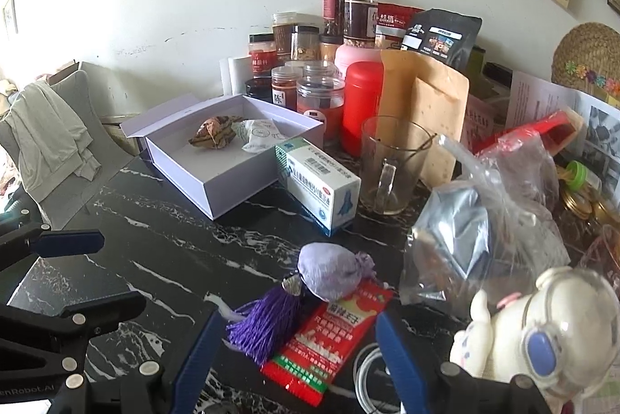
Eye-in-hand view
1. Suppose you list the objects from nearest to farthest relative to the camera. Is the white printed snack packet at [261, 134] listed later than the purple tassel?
yes
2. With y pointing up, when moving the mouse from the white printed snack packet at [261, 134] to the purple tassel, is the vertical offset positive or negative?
negative
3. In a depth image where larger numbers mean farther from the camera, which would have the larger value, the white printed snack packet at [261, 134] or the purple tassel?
the white printed snack packet
